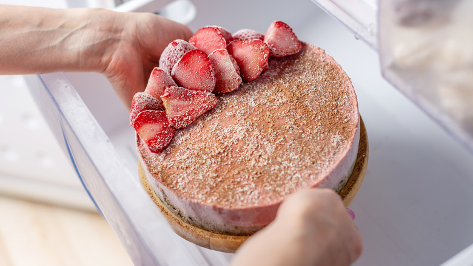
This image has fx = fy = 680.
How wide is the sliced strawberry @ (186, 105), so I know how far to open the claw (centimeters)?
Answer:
Close to 2.9cm.
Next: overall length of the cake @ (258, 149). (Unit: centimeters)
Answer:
Roughly 17.5cm at its longest.
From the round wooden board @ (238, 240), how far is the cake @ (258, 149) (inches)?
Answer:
Roughly 2.8in in a straight line.
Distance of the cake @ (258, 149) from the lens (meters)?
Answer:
Its depth is about 0.521m.
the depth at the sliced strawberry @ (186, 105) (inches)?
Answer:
The sliced strawberry @ (186, 105) sits about 21.3in away.
